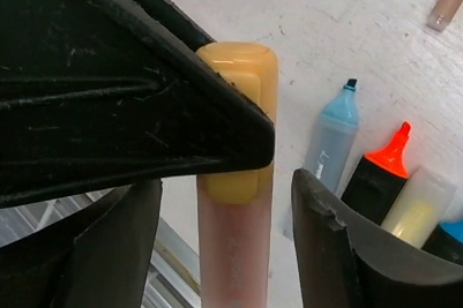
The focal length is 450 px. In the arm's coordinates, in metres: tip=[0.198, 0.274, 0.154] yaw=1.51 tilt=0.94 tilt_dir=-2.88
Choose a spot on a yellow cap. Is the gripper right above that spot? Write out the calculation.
Yellow cap: pixel (247, 65)
Where the gripper would land: (316, 156)
Error right in the picture ≈ 0.018 m, ignoring height (the point only appears left of the landing spot because of the viewpoint)
Error up in the picture ≈ 0.034 m
Picture right, in the arm's axes = (cos(yaw), sin(yaw)) = (cos(1.51), sin(1.51)) = (0.061, 0.998)
Picture up, in the arm's axes = (-sin(yaw), cos(yaw)) = (-0.998, 0.061)
Move = error right × picture right + error up × picture up = 0.018 × (0.061, 0.998) + 0.034 × (-0.998, 0.061) = (-0.033, 0.020) m
Target = tip + move = (0.198, 0.274) + (-0.033, 0.020) = (0.165, 0.294) m
Distance to move = √((-0.033)² + 0.020²) = 0.039 m
Lined up (within 0.02 m)? 0.039 ≥ 0.02, so no
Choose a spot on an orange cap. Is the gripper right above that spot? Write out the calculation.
Orange cap: pixel (388, 159)
Where the gripper would land: (316, 156)
Error right in the picture ≈ 0.040 m
Error up in the picture ≈ -0.001 m
Picture right, in the arm's axes = (cos(yaw), sin(yaw)) = (cos(1.51), sin(1.51)) = (0.061, 0.998)
Picture up, in the arm's axes = (-sin(yaw), cos(yaw)) = (-0.998, 0.061)
Move = error right × picture right + error up × picture up = 0.040 × (0.061, 0.998) + (-0.001) × (-0.998, 0.061) = (0.003, 0.040) m
Target = tip + move = (0.198, 0.274) + (0.003, 0.040) = (0.201, 0.314) m
Distance to move = √(0.003² + 0.040²) = 0.040 m
Lined up (within 0.02 m)? 0.040 ≥ 0.02, so no
